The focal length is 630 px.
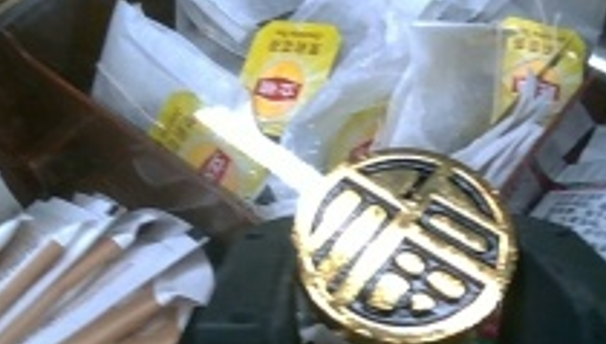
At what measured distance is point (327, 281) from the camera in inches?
3.47

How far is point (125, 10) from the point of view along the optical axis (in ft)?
0.576

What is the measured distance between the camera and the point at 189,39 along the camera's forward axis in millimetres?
182

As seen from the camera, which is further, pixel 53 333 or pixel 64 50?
pixel 64 50

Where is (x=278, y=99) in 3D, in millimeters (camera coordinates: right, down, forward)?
(-6, -18, 163)

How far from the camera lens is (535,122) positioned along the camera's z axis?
0.139 m

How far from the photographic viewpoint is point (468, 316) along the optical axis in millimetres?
82

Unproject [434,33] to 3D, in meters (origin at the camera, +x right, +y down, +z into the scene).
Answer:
(0.032, -0.033, 0.151)

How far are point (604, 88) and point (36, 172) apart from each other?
0.169 meters

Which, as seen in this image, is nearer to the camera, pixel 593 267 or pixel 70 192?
pixel 593 267

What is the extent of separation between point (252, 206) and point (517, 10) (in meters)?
0.095

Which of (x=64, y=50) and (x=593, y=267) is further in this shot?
(x=64, y=50)

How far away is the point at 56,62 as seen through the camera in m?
0.173

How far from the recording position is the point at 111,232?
157mm

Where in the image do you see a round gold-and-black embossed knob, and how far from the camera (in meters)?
(405,247), 0.089 meters

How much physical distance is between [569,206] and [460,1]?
0.062 metres

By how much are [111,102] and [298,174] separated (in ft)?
0.212

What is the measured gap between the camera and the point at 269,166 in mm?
151
